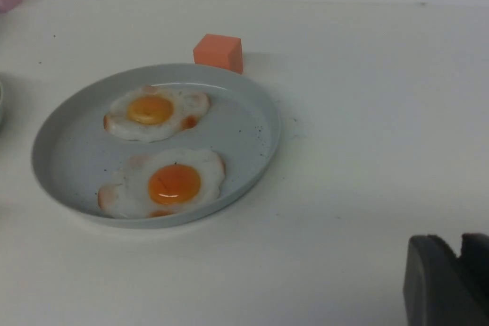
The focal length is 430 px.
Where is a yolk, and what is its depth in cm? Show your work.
Position in the image: (174, 183)
Edges: (148, 187), (200, 180)
Apparent span = √((200 − 148)² + (187 − 180)²) = 52 px
Actual span ≈ 3.6 cm
Distance from the camera = focal length × actual span / apparent span = 430 × 3.6 / 52 = 29.8 cm
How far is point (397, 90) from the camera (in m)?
0.40
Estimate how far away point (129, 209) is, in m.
0.29
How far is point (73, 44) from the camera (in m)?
0.47
